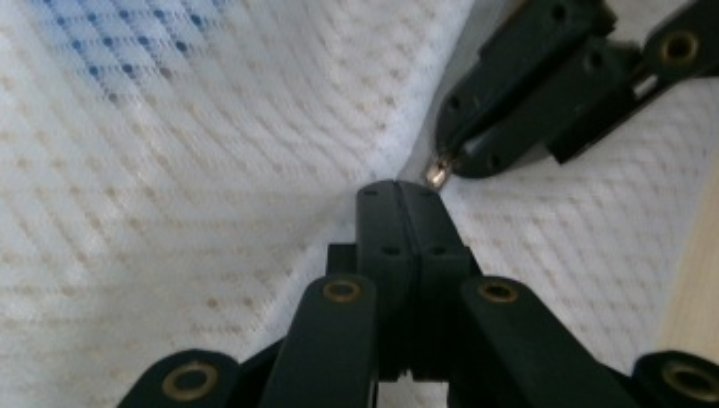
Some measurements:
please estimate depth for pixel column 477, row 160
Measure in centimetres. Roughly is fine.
Estimated at 10 cm.
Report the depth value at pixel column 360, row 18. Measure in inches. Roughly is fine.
I'd estimate 5 in.
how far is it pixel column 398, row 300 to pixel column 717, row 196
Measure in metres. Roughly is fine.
They're about 0.12 m apart.
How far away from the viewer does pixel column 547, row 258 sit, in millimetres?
Around 119 mm.
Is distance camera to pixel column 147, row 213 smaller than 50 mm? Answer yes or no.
no
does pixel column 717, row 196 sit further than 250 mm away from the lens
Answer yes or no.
no
